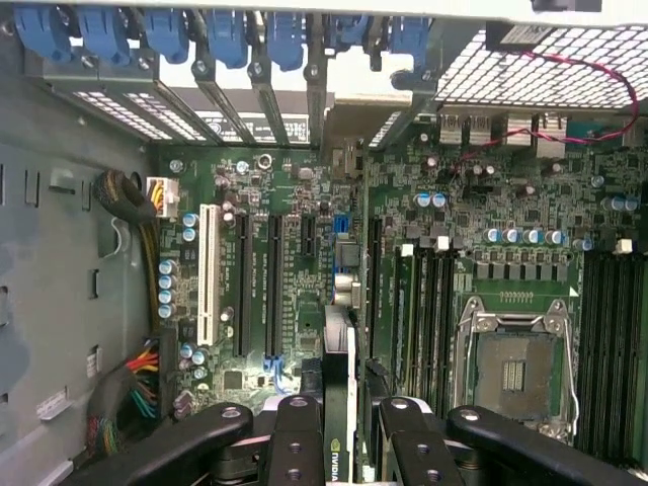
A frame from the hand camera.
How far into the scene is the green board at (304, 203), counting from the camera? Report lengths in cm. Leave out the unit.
25.4
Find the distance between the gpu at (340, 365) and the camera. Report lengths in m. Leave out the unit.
0.130
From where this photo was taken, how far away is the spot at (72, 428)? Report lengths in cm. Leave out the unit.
17.9
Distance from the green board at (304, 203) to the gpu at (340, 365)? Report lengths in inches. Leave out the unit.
5.6
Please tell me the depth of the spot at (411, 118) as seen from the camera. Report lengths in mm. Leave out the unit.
180
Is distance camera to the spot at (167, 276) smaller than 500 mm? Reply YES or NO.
YES
